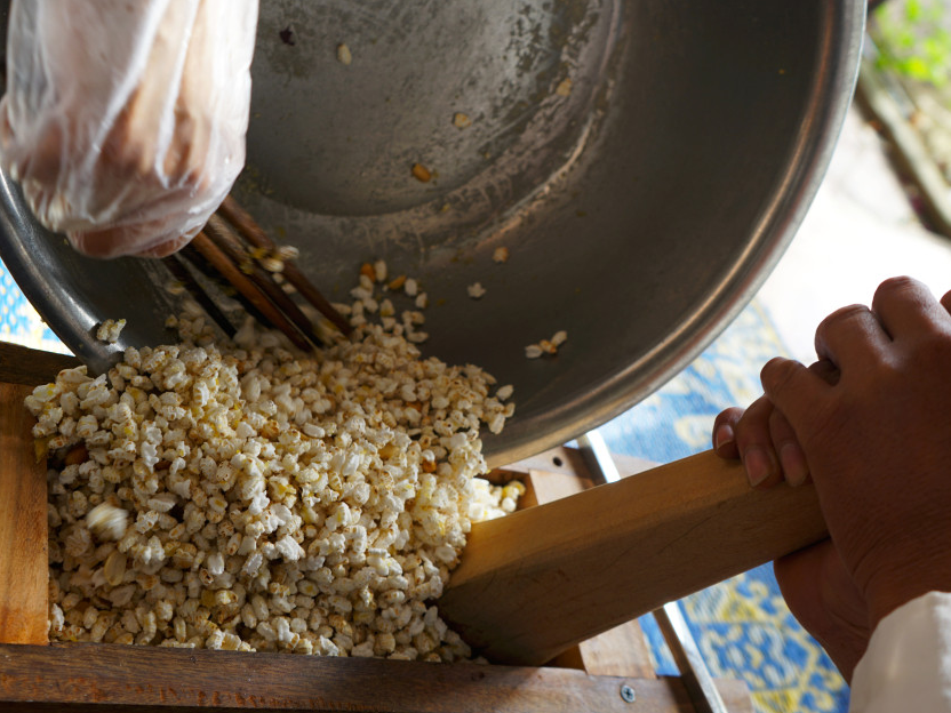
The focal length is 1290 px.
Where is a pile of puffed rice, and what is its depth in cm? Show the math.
Position in the image: (265, 488)
Edge pixels: (49, 517), (513, 488)
Span in the image = √((513 − 49)² + (517 − 488)²) = 465 px
Real span ≈ 18.1 cm
Distance = focal length × real span / span in the image = 1290 × 18.1 / 465 = 50.2 cm
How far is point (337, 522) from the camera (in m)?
0.50
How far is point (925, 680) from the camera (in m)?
0.37
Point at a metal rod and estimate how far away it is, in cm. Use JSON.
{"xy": [704, 693], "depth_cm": 56.8}
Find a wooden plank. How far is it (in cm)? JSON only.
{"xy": [159, 678], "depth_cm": 43.5}
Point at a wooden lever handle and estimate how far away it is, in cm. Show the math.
Position in the image: (616, 555)
Edge pixels: (439, 611), (813, 494)
Span in the image = √((813 − 439)² + (611 − 494)²) = 392 px
Real span ≈ 15.0 cm
Distance = focal length × real span / span in the image = 1290 × 15.0 / 392 = 49.4 cm
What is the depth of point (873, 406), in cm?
40.9
